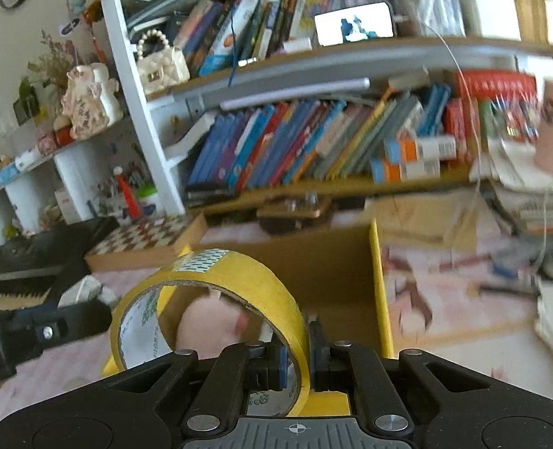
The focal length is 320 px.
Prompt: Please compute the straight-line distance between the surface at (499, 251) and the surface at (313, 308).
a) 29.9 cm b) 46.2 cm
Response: a

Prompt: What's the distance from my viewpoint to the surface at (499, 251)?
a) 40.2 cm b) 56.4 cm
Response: a

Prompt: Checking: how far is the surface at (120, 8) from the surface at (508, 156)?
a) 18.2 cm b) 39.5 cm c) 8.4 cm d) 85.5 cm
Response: d

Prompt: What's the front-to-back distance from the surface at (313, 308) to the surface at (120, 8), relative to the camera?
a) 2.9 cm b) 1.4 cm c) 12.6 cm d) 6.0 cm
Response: c

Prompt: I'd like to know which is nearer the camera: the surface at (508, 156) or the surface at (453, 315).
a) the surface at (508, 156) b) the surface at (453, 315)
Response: b

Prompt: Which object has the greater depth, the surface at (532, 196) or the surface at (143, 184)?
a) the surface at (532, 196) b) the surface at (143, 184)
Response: b

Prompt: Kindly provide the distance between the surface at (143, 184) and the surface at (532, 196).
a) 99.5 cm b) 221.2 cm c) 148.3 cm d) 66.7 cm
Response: a

